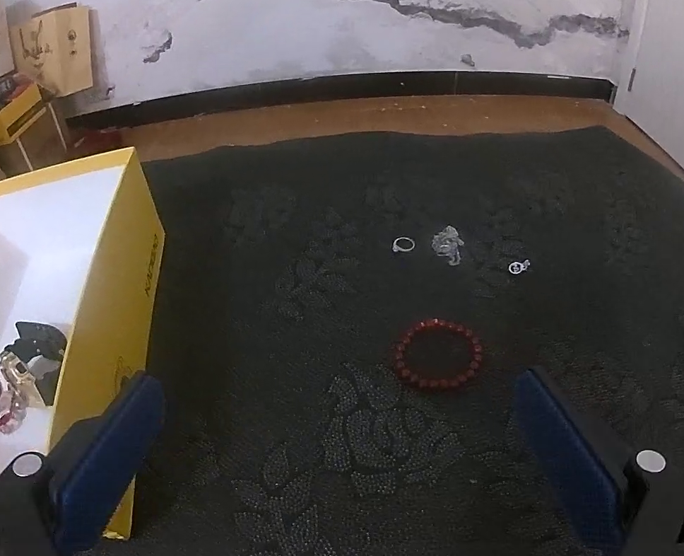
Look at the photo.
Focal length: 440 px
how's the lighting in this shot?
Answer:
it's fairly dim and flat, though you can still make things out.
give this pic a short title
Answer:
jewelry on a dark cloth
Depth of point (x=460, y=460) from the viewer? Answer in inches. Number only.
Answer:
10.5
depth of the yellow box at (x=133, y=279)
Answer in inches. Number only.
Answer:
12.6
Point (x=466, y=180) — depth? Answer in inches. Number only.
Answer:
18.8
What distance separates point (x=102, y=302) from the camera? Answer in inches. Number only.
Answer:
10.1
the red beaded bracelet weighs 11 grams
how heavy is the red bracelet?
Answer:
it weighs 11 grams.
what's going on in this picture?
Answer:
a gripper with two blue fingers is over a dark patterned cloth with a red beaded bracelet and a few small silvery pieces on it, next to an open yellow box.
